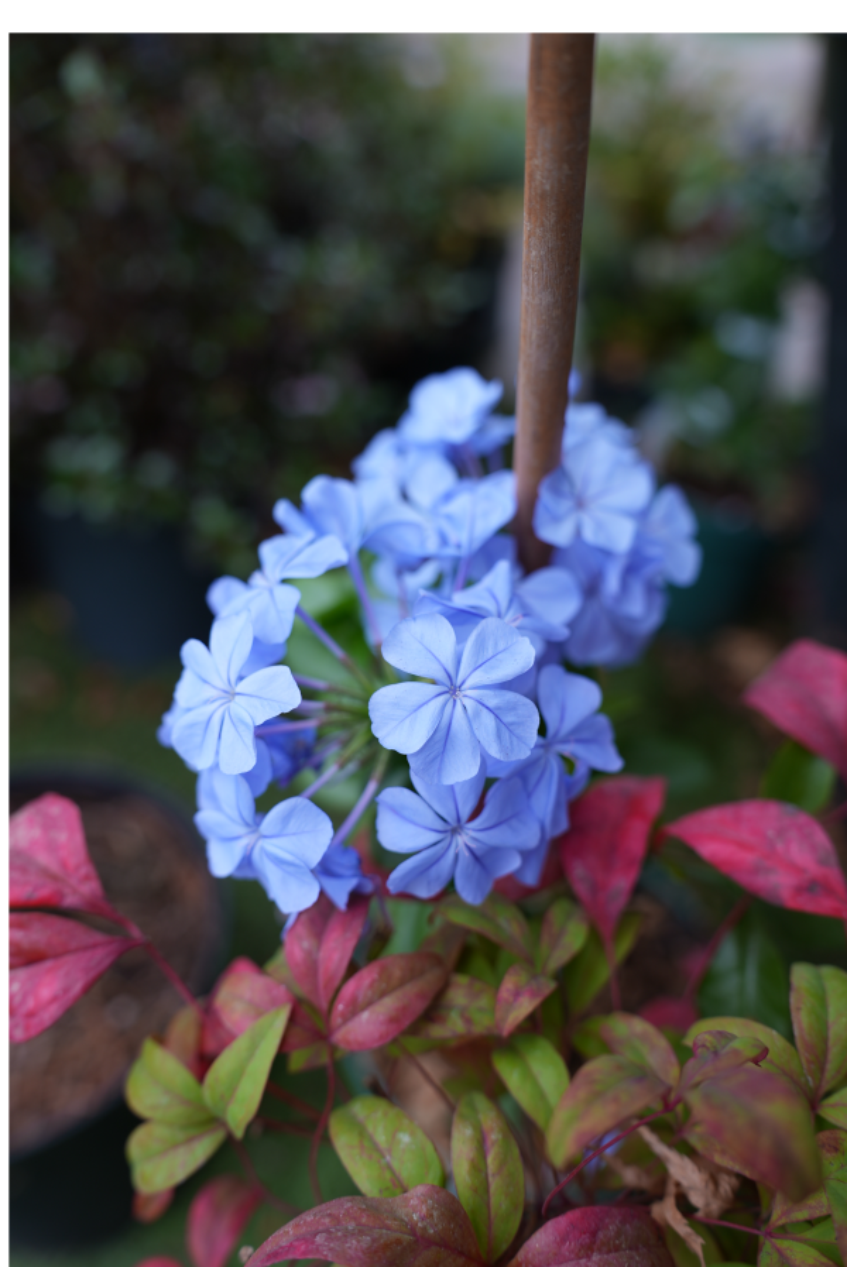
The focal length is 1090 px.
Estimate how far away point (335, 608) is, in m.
0.295
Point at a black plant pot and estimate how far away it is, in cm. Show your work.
Position in the image: (93, 1144)
Edges: (64, 1246), (153, 797)
Span in the image = √((153 − 64)² + (1246 − 797)²) = 458 px
True span ≈ 15.9 cm
Distance from the camera = focal length × true span ÷ span in the image = 1090 × 15.9 ÷ 458 = 37.8 cm
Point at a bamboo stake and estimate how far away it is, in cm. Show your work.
Position in the image: (549, 260)
Edges: (528, 569), (566, 31)
Span in the image = √((566 − 528)² + (569 − 31)²) = 539 px
True span ≈ 9.9 cm
Distance from the camera = focal length × true span ÷ span in the image = 1090 × 9.9 ÷ 539 = 20.0 cm
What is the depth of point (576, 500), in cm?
24.2
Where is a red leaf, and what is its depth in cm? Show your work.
Position in the image: (610, 845)
Edges: (592, 922), (627, 776)
Span in the image = √((627 − 592)² + (922 − 776)²) = 150 px
True span ≈ 3.3 cm
Distance from the camera = focal length × true span ÷ span in the image = 1090 × 3.3 ÷ 150 = 24.0 cm
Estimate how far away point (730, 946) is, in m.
0.272
